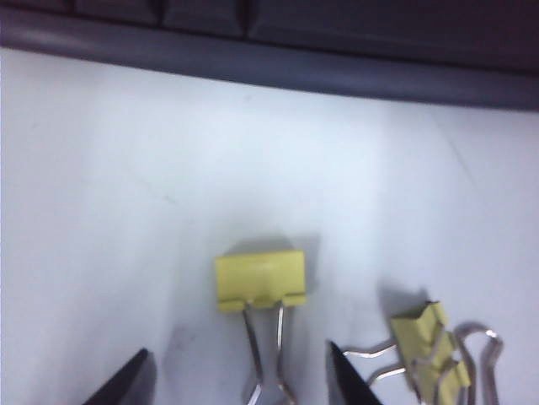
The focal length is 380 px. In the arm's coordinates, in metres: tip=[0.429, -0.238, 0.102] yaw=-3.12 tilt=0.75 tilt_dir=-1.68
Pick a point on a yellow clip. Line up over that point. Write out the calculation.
Yellow clip: at (260, 280)
Spot straight below the gripper: (237, 349)
Offset right in the image: about 0.004 m
Offset up in the image: about 0.018 m
Image right, in the arm's axes = (cos(yaw), sin(yaw)) = (cos(-3.12), sin(-3.12)) = (-1.000, -0.022)
Image up, in the arm's axes = (-sin(yaw), cos(yaw)) = (0.022, -1.000)
Move = offset right * image right + offset up * image up = 0.004 * (-1.000, -0.022) + 0.018 * (0.022, -1.000) = (-0.004, -0.018) m
Goal = tip + move = (0.429, -0.238) + (-0.004, -0.018) = (0.425, -0.256) m
Length of the move = sqrt((-0.004)^2 + (-0.018)^2) = 0.018 m
Lined up to begin with (within 0.02 m)? 0.018 < 0.02, so yes
